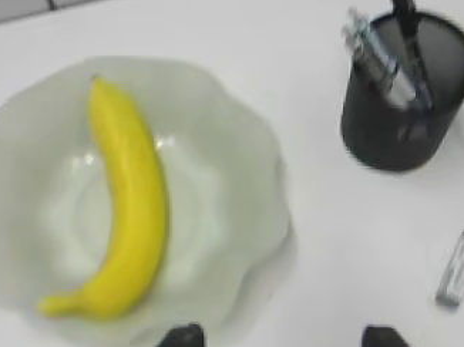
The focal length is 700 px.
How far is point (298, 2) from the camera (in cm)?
58.0
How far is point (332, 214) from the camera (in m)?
0.510
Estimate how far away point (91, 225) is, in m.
0.504
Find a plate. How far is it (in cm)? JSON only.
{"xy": [33, 204], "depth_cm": 49.6}
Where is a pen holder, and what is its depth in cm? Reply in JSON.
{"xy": [390, 140], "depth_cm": 47.9}
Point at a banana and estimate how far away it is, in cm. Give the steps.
Pixel: (125, 275)
Edges: (91, 318), (140, 115)
Size in pixels = sqrt((140 - 91)**2 + (318 - 115)**2) = 209 px
Real size ~ 14.6 cm
Depth = focal length * real size / size in pixels = 700 * 14.6 / 209 = 48.9 cm
